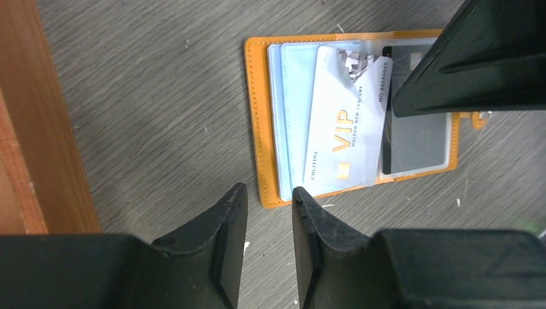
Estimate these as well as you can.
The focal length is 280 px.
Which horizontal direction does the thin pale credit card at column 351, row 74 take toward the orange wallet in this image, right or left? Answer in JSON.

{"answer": "left"}

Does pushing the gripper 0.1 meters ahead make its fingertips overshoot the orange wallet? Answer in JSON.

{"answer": true}

